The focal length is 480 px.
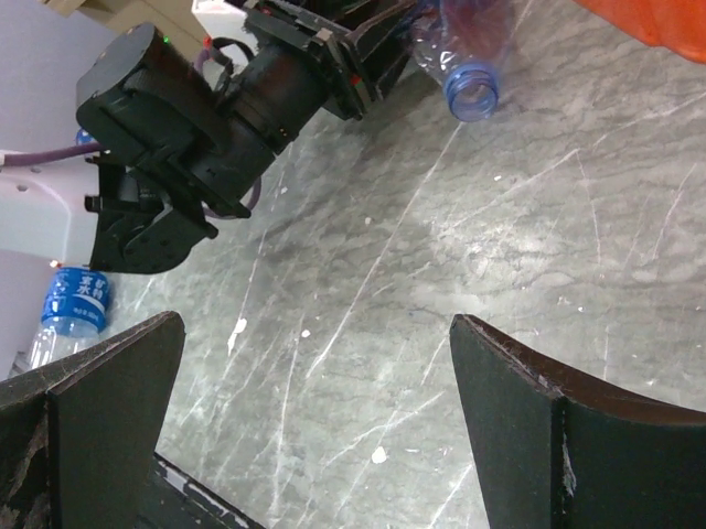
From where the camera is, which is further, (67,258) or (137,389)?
(67,258)

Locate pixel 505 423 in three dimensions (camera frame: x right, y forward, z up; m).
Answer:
(0.032, 0.102, -0.034)

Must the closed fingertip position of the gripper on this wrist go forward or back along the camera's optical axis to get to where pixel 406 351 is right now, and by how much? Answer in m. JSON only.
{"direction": "forward", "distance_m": 0.147}

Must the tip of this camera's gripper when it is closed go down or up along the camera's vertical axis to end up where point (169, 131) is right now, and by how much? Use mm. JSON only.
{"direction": "up", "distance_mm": 95}

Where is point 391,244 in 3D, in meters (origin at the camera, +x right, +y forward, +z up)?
(0.026, 0.331, 0.014)

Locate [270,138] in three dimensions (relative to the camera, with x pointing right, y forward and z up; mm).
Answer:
(-55, 314, 84)

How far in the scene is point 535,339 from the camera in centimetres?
25.0

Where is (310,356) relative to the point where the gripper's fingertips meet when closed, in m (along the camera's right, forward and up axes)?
(-0.020, 0.196, -0.048)

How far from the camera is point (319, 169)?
408mm

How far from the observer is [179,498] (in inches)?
15.14

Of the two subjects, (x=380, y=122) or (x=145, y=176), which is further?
(x=380, y=122)

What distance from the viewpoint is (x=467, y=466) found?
0.251 m

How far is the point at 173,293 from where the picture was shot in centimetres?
49.5

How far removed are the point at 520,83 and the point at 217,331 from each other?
31.1cm

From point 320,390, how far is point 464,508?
122 millimetres

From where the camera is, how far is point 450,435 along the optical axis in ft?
0.858

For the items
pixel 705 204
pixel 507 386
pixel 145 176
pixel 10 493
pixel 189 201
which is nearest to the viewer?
pixel 10 493

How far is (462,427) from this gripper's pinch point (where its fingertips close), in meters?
0.148

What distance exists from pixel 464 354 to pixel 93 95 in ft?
0.810

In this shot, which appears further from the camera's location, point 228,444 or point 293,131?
point 228,444

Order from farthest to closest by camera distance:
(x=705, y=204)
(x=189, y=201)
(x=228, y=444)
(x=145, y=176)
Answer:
(x=228, y=444), (x=189, y=201), (x=145, y=176), (x=705, y=204)

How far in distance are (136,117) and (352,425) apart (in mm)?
225

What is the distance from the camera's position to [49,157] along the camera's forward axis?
0.983 ft

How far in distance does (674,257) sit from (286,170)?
311 mm

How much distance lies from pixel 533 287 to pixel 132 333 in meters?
0.208

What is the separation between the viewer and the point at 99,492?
96 mm

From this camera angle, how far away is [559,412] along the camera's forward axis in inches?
3.07
